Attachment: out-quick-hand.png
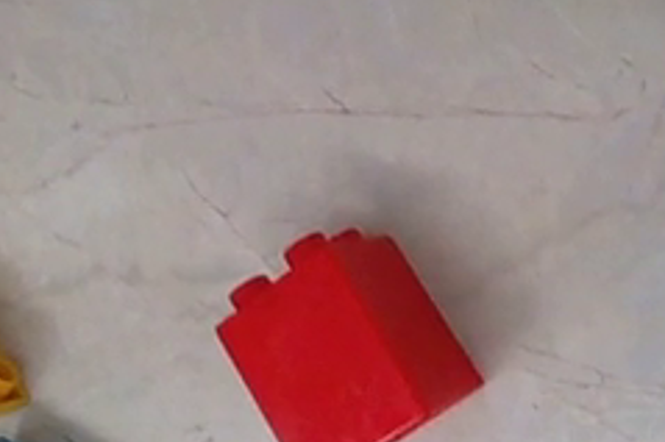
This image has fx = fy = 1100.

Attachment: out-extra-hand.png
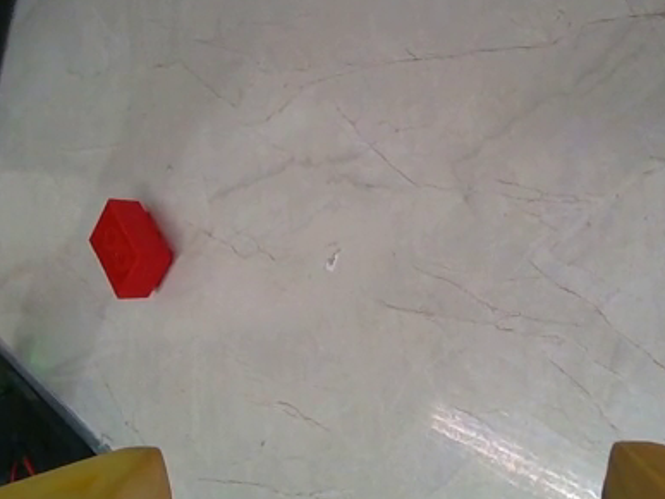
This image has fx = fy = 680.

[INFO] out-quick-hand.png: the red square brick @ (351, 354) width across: 0.04m.
